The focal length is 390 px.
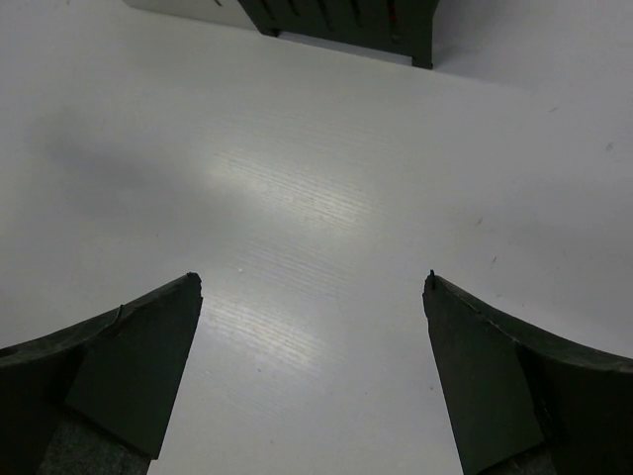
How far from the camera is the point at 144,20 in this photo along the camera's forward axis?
0.464m

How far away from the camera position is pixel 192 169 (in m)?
0.426

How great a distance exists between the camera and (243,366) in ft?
1.271

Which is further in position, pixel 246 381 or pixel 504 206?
pixel 246 381

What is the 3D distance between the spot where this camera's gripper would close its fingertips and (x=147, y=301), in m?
0.059

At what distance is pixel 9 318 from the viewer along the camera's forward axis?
1.557ft

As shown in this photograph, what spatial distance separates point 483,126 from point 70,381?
358 mm

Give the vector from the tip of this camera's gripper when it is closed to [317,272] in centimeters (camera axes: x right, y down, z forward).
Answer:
(-0.1, 1.8, 22.7)

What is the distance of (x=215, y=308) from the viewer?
402 millimetres

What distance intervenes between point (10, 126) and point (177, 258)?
0.318m

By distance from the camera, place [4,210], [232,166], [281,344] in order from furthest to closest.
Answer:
[4,210] → [232,166] → [281,344]

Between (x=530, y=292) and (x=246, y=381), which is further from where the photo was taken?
(x=246, y=381)

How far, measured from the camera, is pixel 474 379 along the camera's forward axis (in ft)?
0.323

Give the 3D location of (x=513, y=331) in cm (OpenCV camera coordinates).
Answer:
(4.4, 2.2, 9.0)

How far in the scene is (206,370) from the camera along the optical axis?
39.8cm

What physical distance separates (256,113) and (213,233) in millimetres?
135

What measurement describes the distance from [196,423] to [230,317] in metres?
0.115

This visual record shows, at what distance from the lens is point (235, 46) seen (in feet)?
1.398

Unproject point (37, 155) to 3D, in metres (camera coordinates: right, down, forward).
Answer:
(-0.365, -0.101, 0.488)

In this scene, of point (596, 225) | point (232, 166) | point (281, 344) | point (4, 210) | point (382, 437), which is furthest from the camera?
point (4, 210)

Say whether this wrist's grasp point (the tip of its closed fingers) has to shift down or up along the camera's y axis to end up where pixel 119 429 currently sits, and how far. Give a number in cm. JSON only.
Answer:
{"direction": "down", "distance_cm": 2.8}

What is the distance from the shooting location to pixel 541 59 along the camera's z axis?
0.341 m

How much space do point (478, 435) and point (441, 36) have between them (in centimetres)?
36.9

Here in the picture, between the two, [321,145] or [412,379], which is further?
[321,145]

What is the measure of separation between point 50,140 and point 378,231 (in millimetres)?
429

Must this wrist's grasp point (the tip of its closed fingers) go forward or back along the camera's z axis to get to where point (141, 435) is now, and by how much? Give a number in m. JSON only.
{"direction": "back", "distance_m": 0.045}

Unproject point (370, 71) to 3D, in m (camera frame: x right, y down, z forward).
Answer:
(0.045, -0.161, 0.382)
